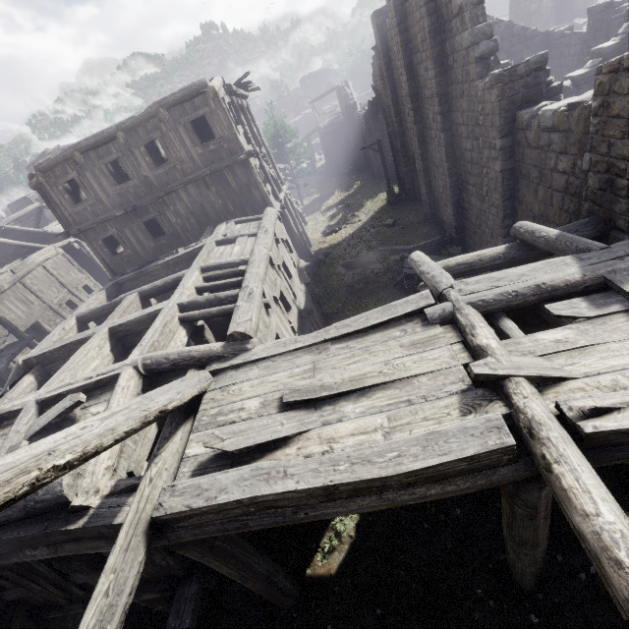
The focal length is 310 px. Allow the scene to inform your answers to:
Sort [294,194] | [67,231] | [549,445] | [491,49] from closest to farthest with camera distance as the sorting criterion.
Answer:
1. [549,445]
2. [491,49]
3. [67,231]
4. [294,194]

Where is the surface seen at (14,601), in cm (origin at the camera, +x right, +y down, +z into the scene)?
(-573, 548, 600)

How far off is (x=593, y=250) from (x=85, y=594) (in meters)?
10.5

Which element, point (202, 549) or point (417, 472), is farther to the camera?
point (202, 549)

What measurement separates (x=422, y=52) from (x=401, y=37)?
3352 mm

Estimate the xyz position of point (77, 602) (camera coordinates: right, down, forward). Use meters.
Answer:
(-4.55, 5.53, 6.03)

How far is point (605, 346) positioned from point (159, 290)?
34.6 ft

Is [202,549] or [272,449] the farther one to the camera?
[202,549]

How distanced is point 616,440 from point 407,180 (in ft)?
78.0

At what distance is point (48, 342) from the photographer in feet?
30.5

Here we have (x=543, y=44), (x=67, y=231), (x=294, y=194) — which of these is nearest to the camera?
(x=67, y=231)

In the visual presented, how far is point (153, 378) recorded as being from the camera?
6.30m

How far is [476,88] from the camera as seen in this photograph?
10719 millimetres

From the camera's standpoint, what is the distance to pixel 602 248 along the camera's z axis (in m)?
4.73

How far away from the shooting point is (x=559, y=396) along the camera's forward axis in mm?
3461

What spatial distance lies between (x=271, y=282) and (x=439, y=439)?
682 centimetres

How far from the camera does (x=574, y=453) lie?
285cm

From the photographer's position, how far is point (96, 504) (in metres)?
4.42

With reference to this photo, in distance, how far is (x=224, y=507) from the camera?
381 cm

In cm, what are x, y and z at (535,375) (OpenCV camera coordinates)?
(251, 70, 358)

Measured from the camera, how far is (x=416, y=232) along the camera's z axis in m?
20.3

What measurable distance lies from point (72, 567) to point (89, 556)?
243mm

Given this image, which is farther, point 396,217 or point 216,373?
point 396,217
